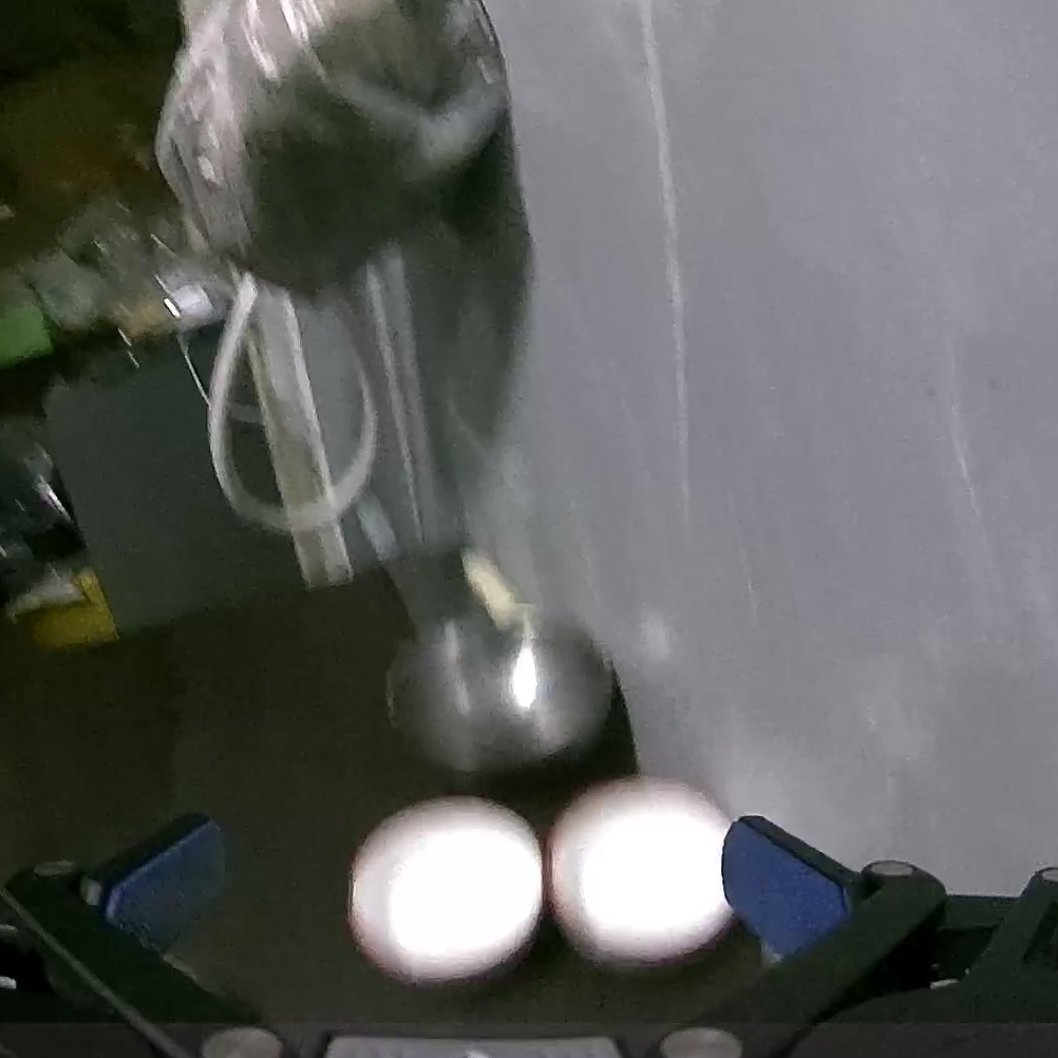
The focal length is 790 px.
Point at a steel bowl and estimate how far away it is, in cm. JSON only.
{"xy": [499, 697], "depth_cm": 46.1}
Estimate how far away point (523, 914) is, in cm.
31.8
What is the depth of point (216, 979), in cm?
34.2
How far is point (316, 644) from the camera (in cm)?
59.2
